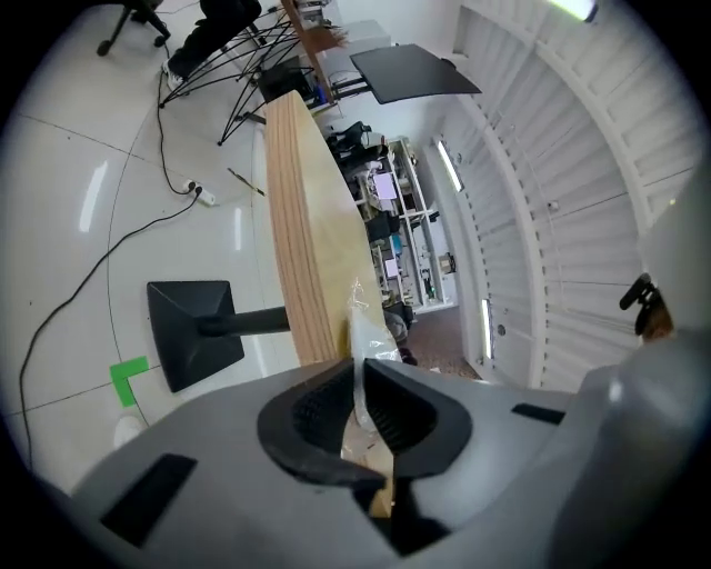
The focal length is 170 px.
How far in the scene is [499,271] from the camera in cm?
271.8

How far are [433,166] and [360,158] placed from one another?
8.305 ft

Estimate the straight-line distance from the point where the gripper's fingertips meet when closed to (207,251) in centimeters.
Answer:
88.7

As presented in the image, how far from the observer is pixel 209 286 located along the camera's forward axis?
589 mm

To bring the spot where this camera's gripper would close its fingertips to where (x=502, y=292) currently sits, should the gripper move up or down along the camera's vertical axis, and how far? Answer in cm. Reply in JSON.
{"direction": "down", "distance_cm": 22.7}

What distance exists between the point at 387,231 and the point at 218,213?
1.993 metres

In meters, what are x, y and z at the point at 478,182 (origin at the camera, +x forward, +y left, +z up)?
(2.775, -2.530, 2.002)

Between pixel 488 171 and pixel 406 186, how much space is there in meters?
1.685

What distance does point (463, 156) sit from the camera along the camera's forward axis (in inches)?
116.31

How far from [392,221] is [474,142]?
8.641 feet

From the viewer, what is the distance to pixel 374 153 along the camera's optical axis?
7.112 ft

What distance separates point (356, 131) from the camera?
7.727 ft

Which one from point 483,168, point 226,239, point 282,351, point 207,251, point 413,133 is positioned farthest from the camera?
point 413,133

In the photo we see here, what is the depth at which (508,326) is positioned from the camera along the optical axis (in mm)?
2524

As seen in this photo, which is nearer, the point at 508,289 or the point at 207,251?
the point at 207,251

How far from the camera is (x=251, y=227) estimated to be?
94.4cm

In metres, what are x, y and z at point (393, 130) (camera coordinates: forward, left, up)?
(2.792, -0.769, 3.095)

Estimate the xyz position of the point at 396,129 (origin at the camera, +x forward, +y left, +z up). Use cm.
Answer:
(276.8, -81.3, 310.9)

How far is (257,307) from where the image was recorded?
0.913 meters

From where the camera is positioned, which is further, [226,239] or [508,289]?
[508,289]

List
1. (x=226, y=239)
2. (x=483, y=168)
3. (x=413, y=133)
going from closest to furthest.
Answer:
(x=226, y=239) < (x=483, y=168) < (x=413, y=133)

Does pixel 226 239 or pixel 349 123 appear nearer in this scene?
pixel 226 239

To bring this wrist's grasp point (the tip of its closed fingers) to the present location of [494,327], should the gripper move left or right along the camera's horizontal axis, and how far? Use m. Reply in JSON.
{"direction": "right", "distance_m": 3.024}

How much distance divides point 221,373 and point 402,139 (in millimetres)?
4690

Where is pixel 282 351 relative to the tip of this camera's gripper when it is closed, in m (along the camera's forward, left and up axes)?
(0.948, 0.524, -0.457)

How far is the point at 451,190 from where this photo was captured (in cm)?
345.1

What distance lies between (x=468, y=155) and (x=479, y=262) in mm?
2407
